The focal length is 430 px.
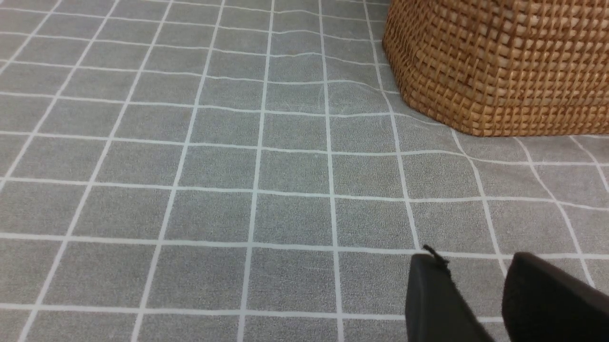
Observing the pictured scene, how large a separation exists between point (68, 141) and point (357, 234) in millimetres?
192

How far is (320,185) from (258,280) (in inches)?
3.06

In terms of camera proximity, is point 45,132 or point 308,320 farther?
point 45,132

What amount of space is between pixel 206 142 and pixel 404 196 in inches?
5.32

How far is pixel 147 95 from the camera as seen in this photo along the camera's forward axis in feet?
1.037

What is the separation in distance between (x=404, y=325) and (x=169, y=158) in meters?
0.171

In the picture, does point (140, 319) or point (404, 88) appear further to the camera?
point (404, 88)

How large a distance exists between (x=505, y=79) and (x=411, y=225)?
123mm

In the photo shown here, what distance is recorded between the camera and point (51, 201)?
0.796ft

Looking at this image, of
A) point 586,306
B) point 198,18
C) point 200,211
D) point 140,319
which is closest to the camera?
point 586,306

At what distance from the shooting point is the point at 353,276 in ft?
0.746

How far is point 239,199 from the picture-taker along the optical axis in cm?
25.6

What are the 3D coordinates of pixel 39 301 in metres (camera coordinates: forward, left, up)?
(0.201, 0.125, -0.059)

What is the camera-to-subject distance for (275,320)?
20.6cm

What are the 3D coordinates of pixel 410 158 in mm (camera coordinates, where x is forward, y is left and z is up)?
(294, -71, 12)

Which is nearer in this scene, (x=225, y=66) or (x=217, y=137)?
(x=217, y=137)

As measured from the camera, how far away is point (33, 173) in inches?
10.04

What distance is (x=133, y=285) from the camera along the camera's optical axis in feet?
0.693

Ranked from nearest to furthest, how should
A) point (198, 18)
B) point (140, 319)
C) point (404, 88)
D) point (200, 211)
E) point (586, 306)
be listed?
point (586, 306) < point (140, 319) < point (200, 211) < point (404, 88) < point (198, 18)

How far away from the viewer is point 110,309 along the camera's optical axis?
20.2cm

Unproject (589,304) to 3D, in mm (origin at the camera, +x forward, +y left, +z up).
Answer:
(86, -57, -26)

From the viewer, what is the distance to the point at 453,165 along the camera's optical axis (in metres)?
0.293

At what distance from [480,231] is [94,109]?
10.50 inches
